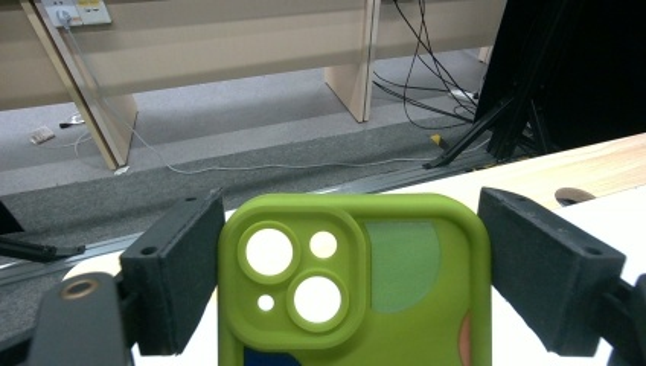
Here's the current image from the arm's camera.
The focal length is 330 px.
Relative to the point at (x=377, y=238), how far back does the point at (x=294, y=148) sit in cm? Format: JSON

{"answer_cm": 148.7}

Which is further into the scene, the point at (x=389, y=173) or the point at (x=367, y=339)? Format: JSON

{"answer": "point at (x=389, y=173)"}

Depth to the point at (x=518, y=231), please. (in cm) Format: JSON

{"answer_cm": 8.2}

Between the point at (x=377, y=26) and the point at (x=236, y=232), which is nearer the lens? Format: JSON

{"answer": "point at (x=236, y=232)"}

